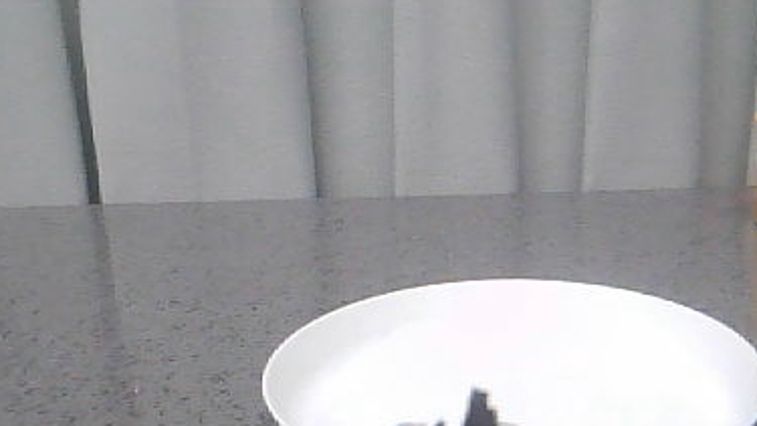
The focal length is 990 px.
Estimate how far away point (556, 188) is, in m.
0.722
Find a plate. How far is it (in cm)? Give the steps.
Pixel: (632, 394)
Endpoints: (266, 365), (753, 421)
Apparent size = √((753 - 266)² + (421 - 365)²) = 490 px
Physical size ≈ 17.9 cm
Distance from the camera = focal length · physical size / apparent size = 990 · 17.9 / 490 = 36.2 cm
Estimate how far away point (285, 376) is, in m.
0.378
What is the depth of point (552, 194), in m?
0.715
